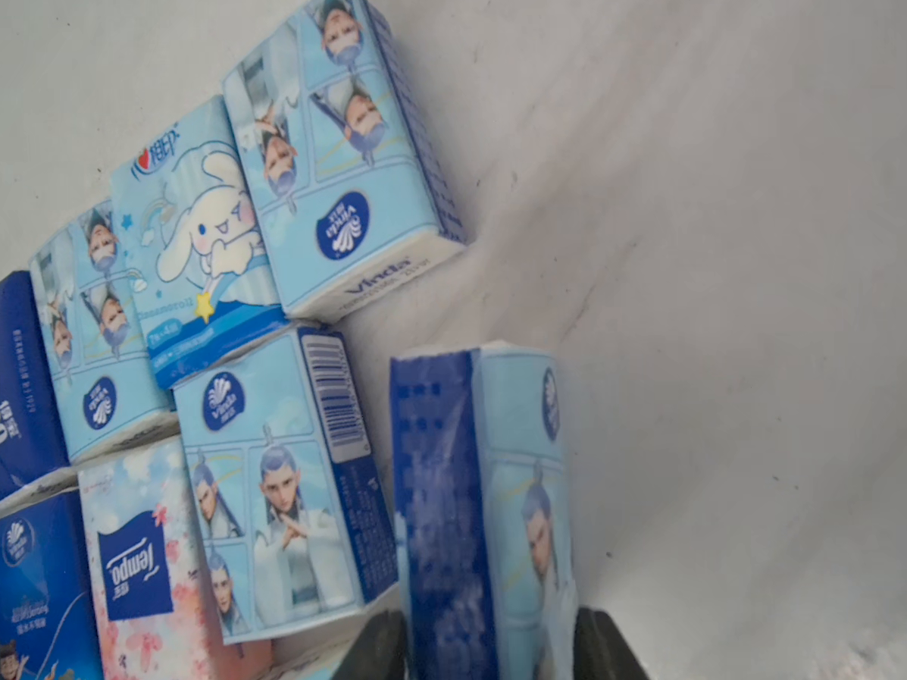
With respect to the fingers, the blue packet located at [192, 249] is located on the left.
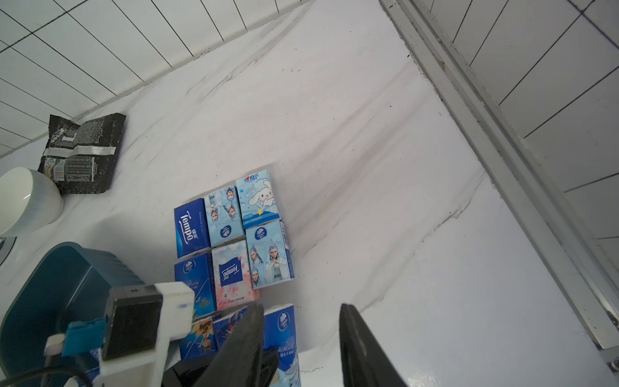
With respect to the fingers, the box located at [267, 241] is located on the left.
